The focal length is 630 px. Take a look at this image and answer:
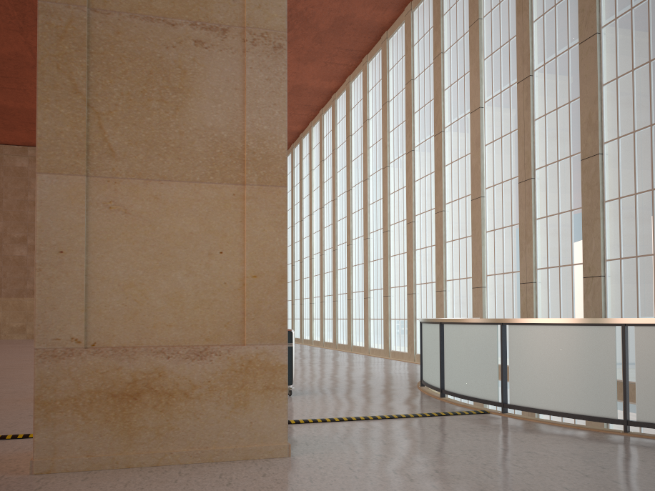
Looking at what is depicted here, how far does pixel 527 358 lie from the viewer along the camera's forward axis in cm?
1097

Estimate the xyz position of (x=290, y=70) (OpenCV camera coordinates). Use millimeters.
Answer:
(-2300, -10941, 40776)

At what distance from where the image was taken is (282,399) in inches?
318

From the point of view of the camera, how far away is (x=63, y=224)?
25.0 feet

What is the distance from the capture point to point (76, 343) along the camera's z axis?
7491 mm

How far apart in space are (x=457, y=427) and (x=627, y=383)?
105 inches

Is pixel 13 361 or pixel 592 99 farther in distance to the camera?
pixel 13 361

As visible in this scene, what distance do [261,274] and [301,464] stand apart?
2.45m

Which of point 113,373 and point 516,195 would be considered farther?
point 516,195

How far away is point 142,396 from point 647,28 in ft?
52.5

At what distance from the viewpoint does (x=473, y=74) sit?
1008 inches

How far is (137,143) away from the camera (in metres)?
7.99

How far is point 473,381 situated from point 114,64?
854 cm

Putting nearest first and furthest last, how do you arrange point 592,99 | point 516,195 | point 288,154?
point 592,99 < point 516,195 < point 288,154

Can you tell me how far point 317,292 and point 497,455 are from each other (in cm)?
4069

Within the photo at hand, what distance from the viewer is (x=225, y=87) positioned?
8370 millimetres

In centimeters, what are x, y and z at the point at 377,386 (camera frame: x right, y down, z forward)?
(132, 368, 1627)

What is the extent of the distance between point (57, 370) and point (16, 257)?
5523 cm

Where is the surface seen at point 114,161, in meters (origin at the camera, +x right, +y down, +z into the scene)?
(-2.61, -1.01, 7.89)

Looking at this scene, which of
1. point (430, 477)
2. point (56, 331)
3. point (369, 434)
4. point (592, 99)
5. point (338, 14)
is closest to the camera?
point (430, 477)

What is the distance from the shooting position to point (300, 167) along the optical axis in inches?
2135

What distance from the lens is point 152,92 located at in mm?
8109

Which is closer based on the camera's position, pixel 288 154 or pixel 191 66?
pixel 191 66
